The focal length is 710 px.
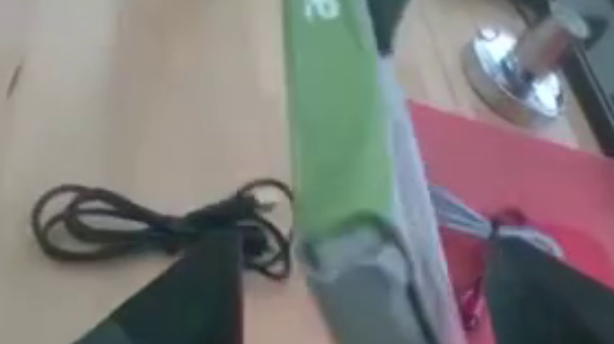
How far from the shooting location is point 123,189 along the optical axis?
363mm

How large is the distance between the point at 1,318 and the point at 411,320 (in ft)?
0.816

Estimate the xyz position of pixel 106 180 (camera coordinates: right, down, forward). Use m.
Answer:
(-0.101, 0.004, 0.361)

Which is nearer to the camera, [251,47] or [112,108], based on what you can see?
[112,108]

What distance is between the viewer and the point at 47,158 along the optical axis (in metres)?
0.352

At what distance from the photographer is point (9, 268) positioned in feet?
1.012

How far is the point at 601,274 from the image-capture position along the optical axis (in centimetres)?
52.0

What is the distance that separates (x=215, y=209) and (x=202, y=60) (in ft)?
0.418

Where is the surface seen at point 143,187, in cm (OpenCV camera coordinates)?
(-8.4, 0.8, 37.0)

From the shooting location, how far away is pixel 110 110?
39.0cm

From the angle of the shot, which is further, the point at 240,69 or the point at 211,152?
the point at 240,69

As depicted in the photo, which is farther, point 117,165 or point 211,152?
point 211,152

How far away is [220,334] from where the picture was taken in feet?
0.276

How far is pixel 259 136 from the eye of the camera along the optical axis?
0.436 meters

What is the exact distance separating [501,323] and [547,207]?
44.8 centimetres

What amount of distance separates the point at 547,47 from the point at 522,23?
0.155 metres

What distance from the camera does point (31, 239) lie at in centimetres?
32.2

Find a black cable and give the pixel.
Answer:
(154, 226)
